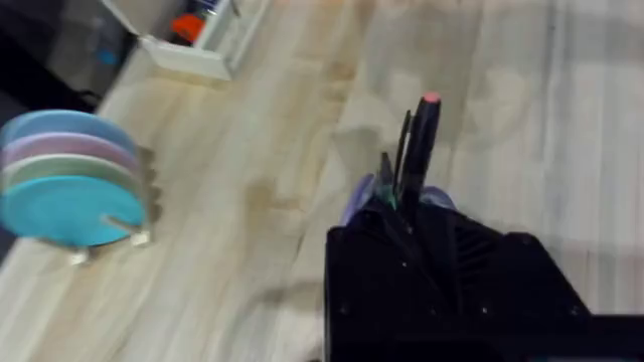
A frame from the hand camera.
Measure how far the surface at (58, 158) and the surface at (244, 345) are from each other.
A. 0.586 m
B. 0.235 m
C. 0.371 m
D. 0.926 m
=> B
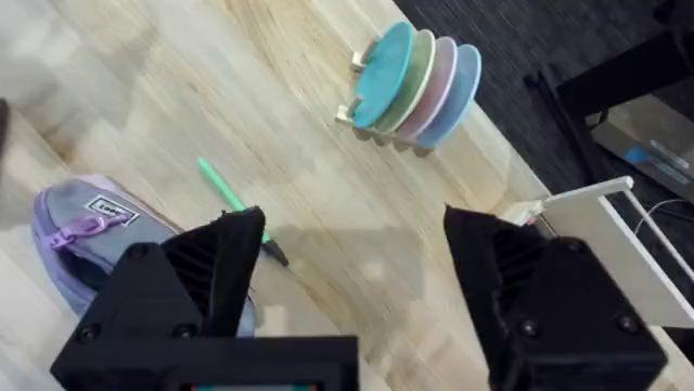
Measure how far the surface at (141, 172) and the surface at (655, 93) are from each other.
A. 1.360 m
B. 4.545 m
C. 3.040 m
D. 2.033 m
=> D
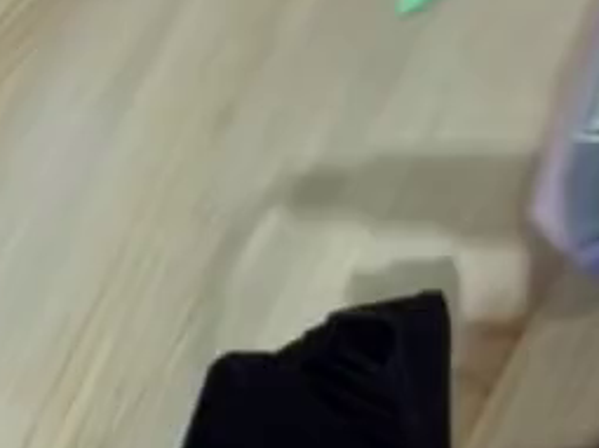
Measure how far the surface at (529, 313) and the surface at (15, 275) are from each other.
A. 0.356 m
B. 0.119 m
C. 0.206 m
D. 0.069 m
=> C
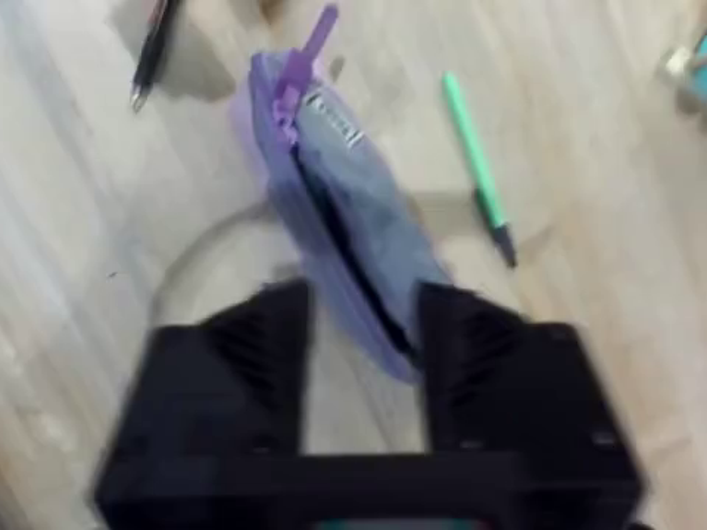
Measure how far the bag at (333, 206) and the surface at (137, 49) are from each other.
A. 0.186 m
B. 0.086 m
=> A
